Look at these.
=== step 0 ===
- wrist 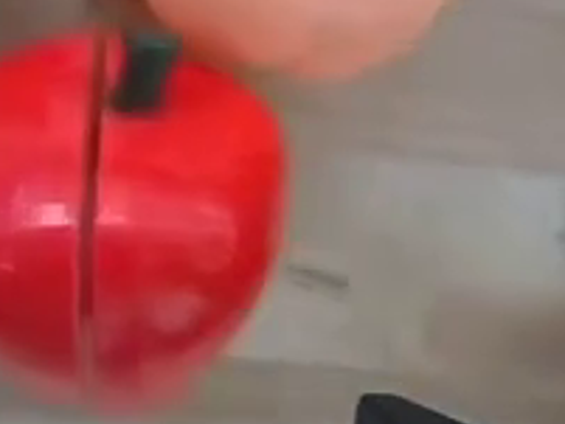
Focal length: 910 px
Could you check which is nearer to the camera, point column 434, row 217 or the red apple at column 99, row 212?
red apple at column 99, row 212
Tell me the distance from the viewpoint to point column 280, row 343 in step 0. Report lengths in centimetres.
19.1
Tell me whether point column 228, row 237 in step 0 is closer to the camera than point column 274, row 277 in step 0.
Yes
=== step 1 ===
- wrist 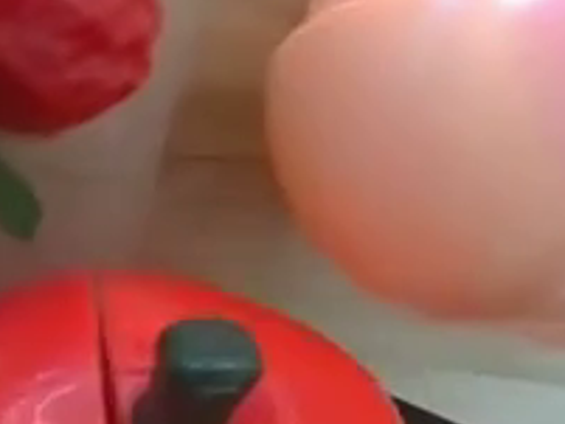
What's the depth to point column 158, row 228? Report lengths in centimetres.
11.3
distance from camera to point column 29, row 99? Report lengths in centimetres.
7.6
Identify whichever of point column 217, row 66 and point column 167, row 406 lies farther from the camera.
point column 217, row 66
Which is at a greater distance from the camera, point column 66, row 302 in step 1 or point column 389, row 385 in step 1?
point column 389, row 385 in step 1
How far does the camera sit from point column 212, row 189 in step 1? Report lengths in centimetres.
11.5
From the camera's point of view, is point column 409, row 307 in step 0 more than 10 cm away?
Yes
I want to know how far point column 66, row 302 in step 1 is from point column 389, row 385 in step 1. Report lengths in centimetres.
6.2
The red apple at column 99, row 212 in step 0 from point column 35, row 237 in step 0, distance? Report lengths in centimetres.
1.0
